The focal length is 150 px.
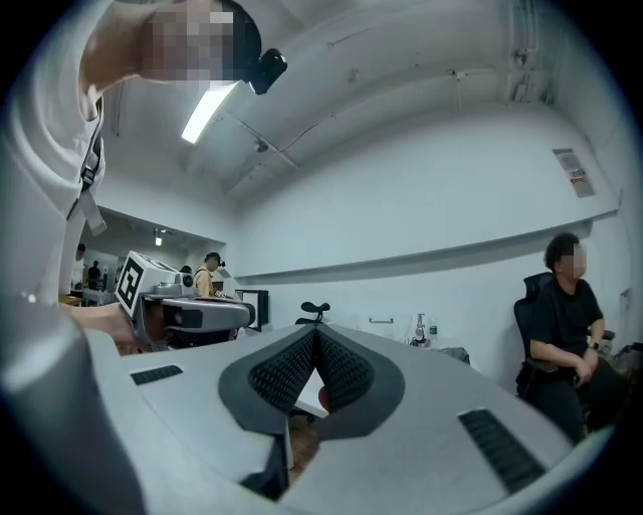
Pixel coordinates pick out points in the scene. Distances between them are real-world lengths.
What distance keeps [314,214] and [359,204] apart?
0.545 meters

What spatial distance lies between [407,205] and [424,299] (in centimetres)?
81.3

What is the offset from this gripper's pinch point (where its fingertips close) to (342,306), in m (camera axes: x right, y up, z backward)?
(0.251, -0.495, -1.418)

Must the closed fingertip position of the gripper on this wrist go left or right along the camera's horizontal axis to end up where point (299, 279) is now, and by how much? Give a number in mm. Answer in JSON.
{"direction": "left", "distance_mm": 232}

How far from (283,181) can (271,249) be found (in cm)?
112.7

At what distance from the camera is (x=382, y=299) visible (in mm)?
1314

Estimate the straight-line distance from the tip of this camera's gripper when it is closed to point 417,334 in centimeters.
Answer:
111.8

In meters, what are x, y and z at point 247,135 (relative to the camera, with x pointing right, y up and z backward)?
(-0.975, 1.627, -1.678)

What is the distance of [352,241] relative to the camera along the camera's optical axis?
1.433m

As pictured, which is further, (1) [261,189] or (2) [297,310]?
(1) [261,189]

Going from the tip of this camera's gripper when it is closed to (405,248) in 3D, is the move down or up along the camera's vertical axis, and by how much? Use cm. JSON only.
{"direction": "up", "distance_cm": 9.0}

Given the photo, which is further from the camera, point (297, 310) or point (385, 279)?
point (297, 310)

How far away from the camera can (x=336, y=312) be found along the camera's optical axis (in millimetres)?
1547

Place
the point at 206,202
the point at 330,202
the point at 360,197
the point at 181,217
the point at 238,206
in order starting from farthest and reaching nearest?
the point at 238,206
the point at 206,202
the point at 181,217
the point at 330,202
the point at 360,197

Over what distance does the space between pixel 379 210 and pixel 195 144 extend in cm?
276.2

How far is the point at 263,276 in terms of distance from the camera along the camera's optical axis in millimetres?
2327

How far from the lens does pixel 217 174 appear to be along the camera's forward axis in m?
2.393

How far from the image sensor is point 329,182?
1.740 m

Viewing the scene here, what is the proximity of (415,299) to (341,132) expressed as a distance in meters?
2.047

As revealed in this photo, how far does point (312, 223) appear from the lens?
1.758 m

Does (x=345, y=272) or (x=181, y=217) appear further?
(x=181, y=217)

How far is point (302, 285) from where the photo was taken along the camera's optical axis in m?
1.872

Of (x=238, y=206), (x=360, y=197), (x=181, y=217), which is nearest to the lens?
(x=360, y=197)

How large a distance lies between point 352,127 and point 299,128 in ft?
2.208

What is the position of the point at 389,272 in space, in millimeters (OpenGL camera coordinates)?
(652, -171, -1325)

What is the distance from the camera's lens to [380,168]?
138.9cm

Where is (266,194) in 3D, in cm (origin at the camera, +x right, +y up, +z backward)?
(-90.7, 103.2, -250.1)
